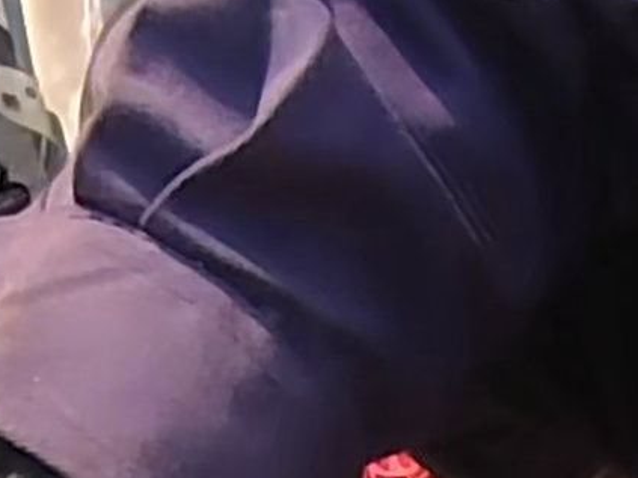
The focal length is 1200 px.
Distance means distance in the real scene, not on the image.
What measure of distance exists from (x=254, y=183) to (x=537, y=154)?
7.1 cm

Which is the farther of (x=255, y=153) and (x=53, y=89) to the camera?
(x=53, y=89)

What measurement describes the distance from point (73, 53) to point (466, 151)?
63.3 centimetres

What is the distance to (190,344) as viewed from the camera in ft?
0.636

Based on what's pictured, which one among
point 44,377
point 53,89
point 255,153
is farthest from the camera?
point 53,89

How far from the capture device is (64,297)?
193 mm

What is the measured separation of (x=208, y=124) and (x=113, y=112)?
18 mm

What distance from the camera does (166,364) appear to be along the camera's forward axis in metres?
0.189

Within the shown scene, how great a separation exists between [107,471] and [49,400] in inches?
0.55

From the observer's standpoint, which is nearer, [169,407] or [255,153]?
[169,407]

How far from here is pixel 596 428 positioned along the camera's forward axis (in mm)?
431

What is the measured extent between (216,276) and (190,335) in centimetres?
1.4

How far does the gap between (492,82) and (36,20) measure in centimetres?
65.5

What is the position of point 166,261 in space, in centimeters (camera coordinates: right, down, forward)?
(-2.5, 0.4, 20.3)

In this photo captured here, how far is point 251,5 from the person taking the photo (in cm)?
22.6

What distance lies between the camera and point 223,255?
204 millimetres

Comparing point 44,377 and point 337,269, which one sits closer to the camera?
point 44,377

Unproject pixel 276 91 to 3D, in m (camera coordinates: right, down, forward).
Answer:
(-0.007, -0.025, 0.211)

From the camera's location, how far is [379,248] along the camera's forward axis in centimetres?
22.3

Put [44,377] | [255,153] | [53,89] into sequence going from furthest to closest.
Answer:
[53,89], [255,153], [44,377]

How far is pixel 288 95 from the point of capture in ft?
0.688

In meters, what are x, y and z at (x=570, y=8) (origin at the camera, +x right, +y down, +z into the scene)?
(0.052, -0.048, 0.249)

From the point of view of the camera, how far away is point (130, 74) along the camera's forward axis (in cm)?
21.7
